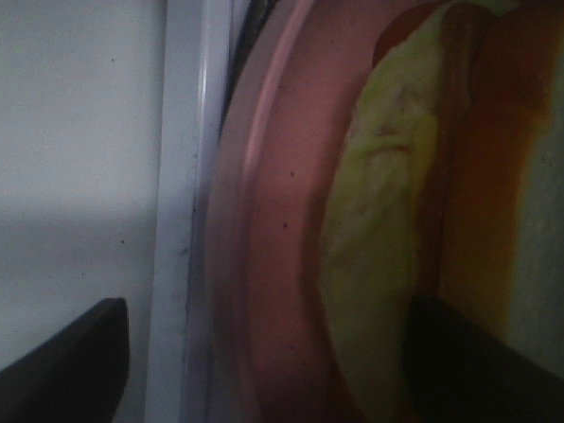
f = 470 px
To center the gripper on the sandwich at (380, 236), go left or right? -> Right.
